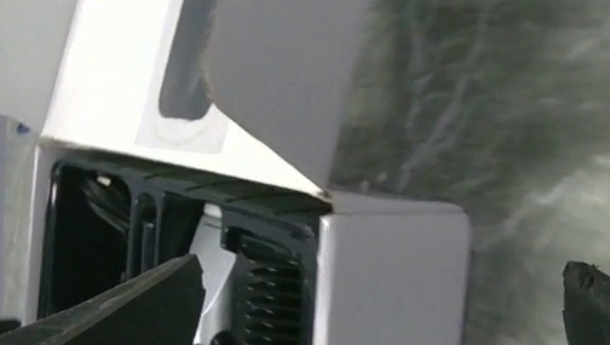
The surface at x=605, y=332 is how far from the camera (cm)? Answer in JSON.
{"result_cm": 10.9}
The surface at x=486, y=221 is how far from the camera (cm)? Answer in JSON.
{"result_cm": 19.6}
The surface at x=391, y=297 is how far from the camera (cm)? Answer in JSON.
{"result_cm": 18.0}
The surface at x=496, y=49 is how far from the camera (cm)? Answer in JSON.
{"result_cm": 19.5}
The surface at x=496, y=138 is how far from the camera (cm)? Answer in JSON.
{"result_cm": 19.4}
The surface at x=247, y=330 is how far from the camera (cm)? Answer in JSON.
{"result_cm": 22.0}
